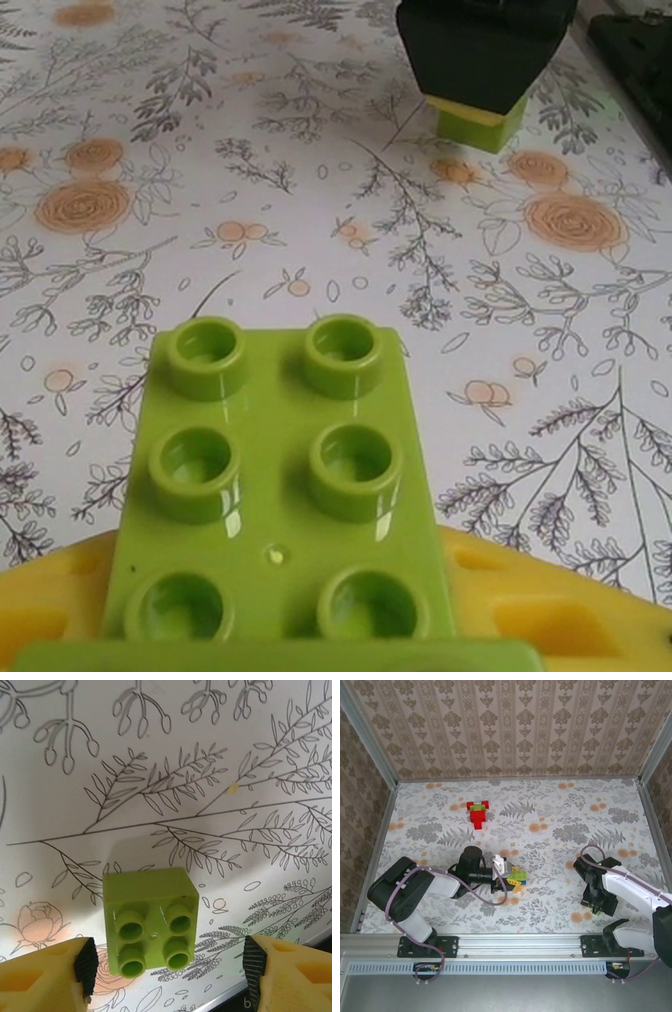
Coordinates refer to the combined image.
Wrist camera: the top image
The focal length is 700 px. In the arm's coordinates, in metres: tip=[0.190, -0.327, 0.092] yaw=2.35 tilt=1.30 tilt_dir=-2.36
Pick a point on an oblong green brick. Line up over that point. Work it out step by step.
Oblong green brick: pixel (285, 472)
Where the gripper would land: (275, 563)
Gap right in the image ≈ 0.001 m
Gap up in the image ≈ -0.004 m
Image right, in the arm's axes = (cos(yaw), sin(yaw)) = (cos(2.35), sin(2.35)) = (-0.703, 0.711)
Image up, in the arm's axes = (-sin(yaw), cos(yaw)) = (-0.711, -0.703)
Move = gap right × image right + gap up × image up = 0.001 × (-0.703, 0.711) + (-0.004) × (-0.711, -0.703) = (0.002, 0.004) m
New position = tip + move = (0.190, -0.327) + (0.002, 0.004) = (0.192, -0.323) m
Length of the move = √(0.002² + 0.004²) = 0.004 m
Lined up already (within 0.02 m)? 0.004 < 0.02, so yes
